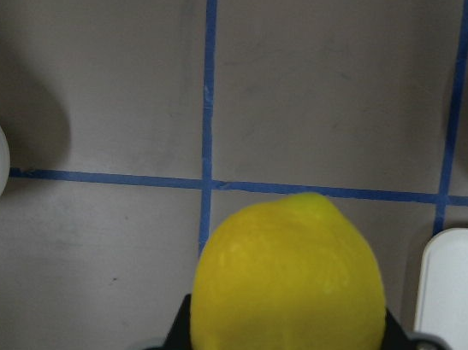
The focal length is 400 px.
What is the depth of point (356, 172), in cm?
39.8
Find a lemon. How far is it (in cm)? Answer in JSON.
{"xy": [287, 292], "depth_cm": 11.3}
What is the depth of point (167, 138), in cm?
39.7
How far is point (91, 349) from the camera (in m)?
0.44
